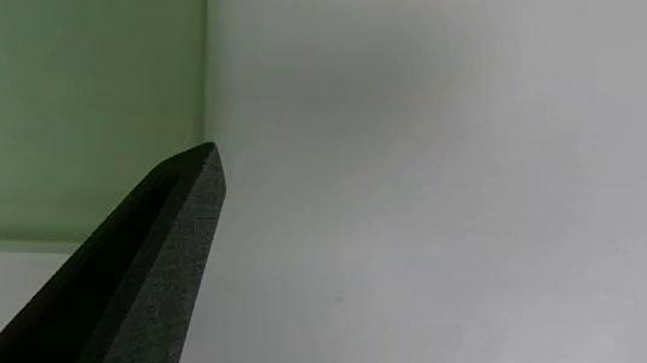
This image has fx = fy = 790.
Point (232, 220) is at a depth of 12.3 inches.
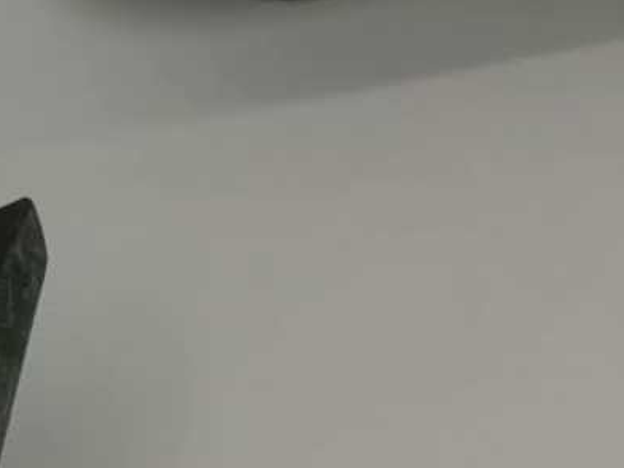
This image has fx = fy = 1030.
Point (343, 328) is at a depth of 15.4 inches.
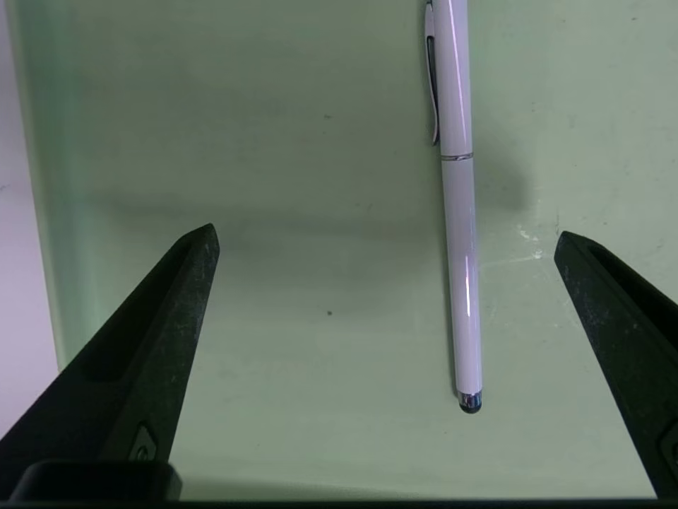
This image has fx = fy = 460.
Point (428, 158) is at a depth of 5.4 inches.
